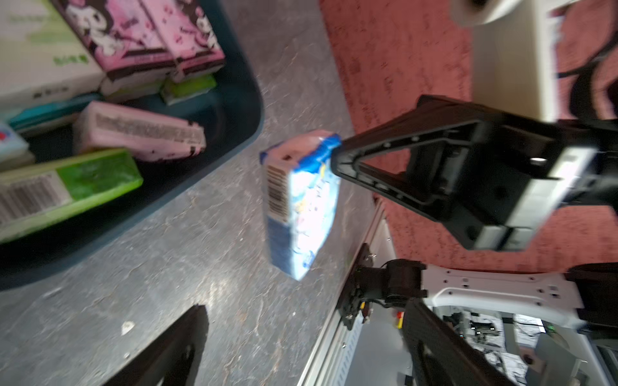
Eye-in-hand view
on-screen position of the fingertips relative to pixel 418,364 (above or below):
Above.
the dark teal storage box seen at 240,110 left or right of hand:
Left.
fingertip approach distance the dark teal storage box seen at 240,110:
20.4 centimetres.
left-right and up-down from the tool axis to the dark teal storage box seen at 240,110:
Left 7.6 centimetres and up 5.2 centimetres.
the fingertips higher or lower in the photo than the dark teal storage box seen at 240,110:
Lower.
